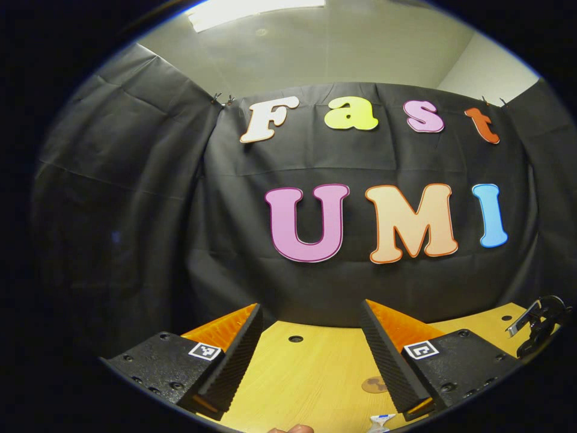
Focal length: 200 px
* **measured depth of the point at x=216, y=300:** 71 cm.
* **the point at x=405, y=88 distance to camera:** 70 cm.
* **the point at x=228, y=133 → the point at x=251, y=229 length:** 61 cm.
